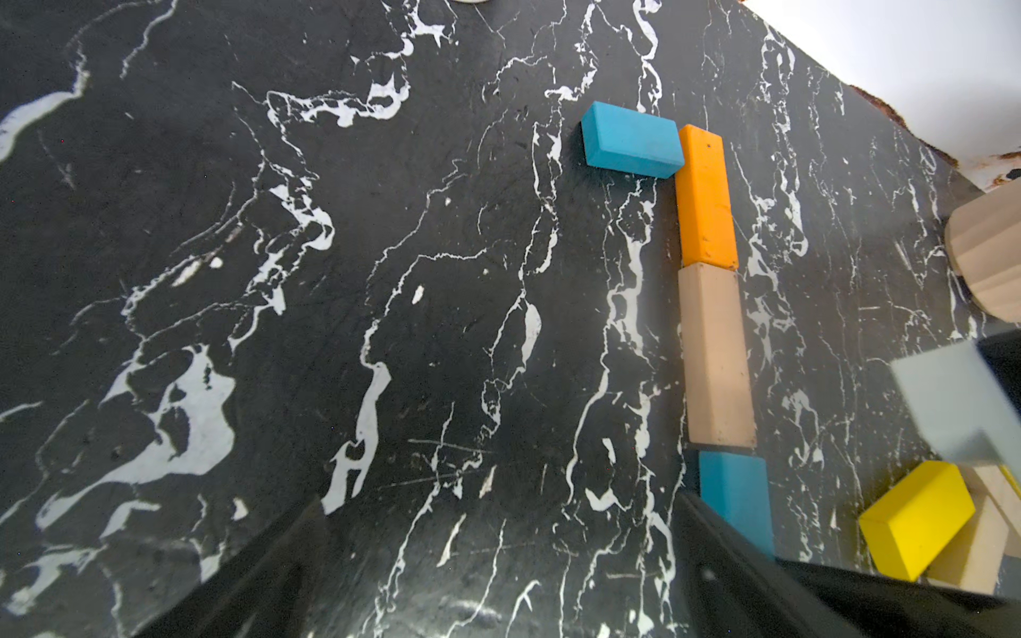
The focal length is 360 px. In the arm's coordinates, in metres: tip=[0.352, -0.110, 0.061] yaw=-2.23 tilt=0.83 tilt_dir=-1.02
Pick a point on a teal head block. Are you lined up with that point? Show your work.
Teal head block: at (629, 141)
Spot straight below the gripper: (453, 484)
Error right in the image ≈ 0.091 m
Error up in the image ≈ 0.164 m
Image right, in the arm's axes = (cos(yaw), sin(yaw)) = (cos(-2.23), sin(-2.23)) = (-0.612, -0.790)
Image up, in the arm's axes = (-sin(yaw), cos(yaw)) = (0.790, -0.612)
Move = error right * image right + error up * image up = 0.091 * (-0.612, -0.790) + 0.164 * (0.790, -0.612) = (0.074, -0.172) m
Goal = tip + move = (0.352, -0.110) + (0.074, -0.172) = (0.426, -0.282) m
Distance to move = sqrt(0.074^2 + (-0.172)^2) = 0.187 m
Lined up (within 0.02 m)? 0.187 >= 0.02, so no
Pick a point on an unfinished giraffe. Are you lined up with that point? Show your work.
Unfinished giraffe: at (716, 354)
Spot straight below the gripper: (453, 484)
Error right in the image ≈ 0.132 m
Error up in the image ≈ 0.053 m
Image right, in the arm's axes = (cos(yaw), sin(yaw)) = (cos(-2.23), sin(-2.23)) = (-0.612, -0.790)
Image up, in the arm's axes = (-sin(yaw), cos(yaw)) = (0.790, -0.612)
Move = error right * image right + error up * image up = 0.132 * (-0.612, -0.790) + 0.053 * (0.790, -0.612) = (-0.039, -0.137) m
Goal = tip + move = (0.352, -0.110) + (-0.039, -0.137) = (0.313, -0.247) m
Distance to move = sqrt((-0.039)^2 + (-0.137)^2) = 0.142 m
Lined up (within 0.02 m)? 0.142 >= 0.02, so no
